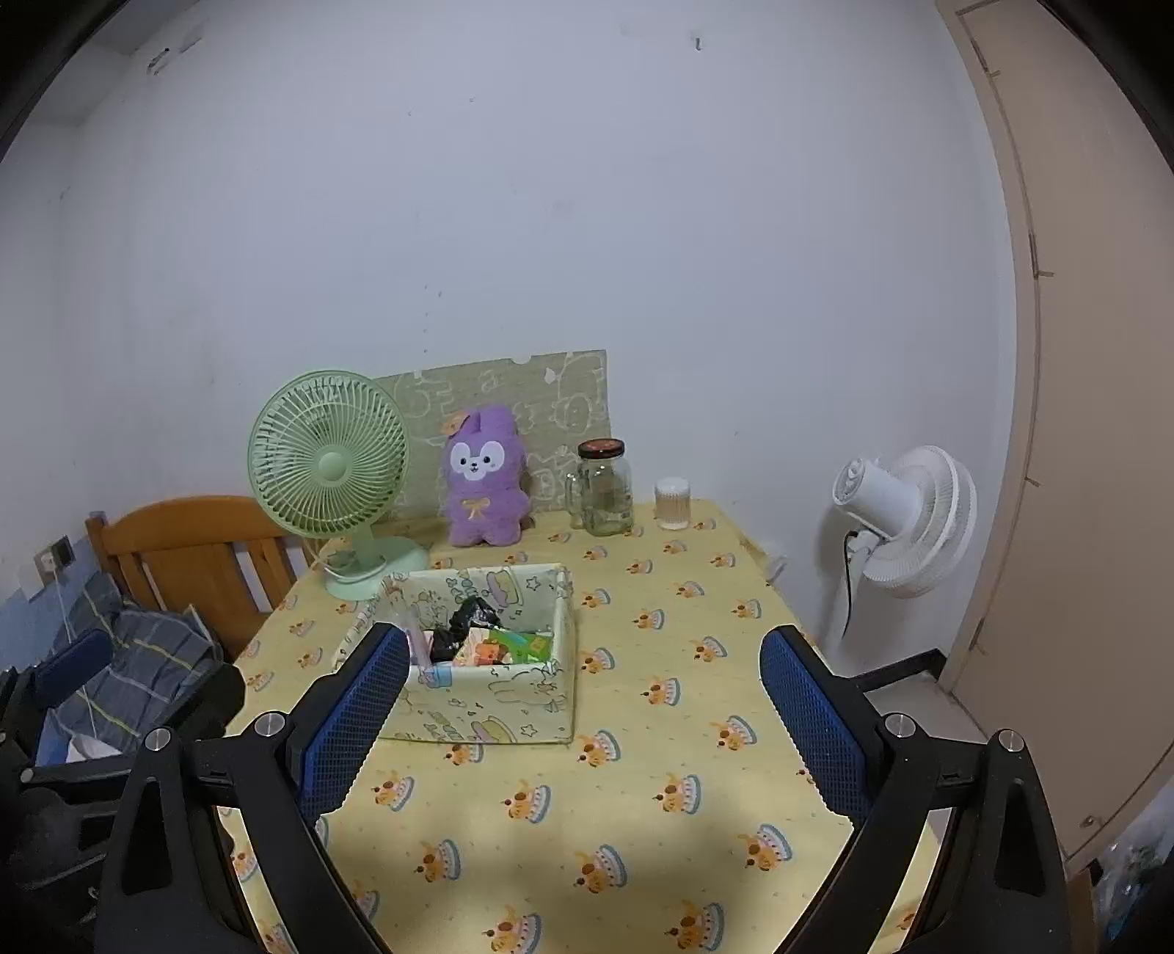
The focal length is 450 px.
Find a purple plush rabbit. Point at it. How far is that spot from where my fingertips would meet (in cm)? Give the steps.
Where the fingertips would meet: pixel (587, 627), depth ~ 12.9 cm
Purple plush rabbit: pixel (486, 505), depth ~ 68.6 cm
Ahead = object depth - fingertip depth = 68.6 - 12.9 = 55.7 cm
Right of the fingertips ~ -15.0 cm
Down from the fingertips ~ -3.3 cm
Distance = sqrt(ahead**2 + right**2 + down**2) = sqrt(55.7**2 + (-15.0)**2 + (-3.3)**2) = 57.8 cm
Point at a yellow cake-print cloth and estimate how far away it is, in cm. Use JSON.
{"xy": [682, 826], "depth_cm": 26.1}
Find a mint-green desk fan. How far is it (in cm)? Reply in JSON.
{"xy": [328, 442], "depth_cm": 47.3}
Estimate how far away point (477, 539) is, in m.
0.71
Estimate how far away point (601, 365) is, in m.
0.73
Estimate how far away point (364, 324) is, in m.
0.67
